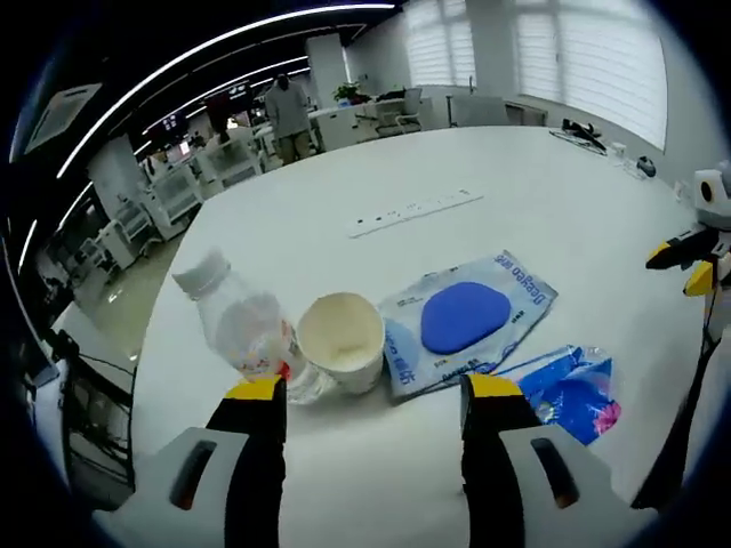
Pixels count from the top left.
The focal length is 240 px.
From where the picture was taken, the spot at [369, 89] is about 4.669 metres away.
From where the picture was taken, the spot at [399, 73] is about 3.492 metres away.
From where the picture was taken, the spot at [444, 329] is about 0.237 metres away.
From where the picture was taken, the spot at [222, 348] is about 0.124 metres away.
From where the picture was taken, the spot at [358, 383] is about 0.180 metres away.
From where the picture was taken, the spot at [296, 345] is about 0.165 metres away.
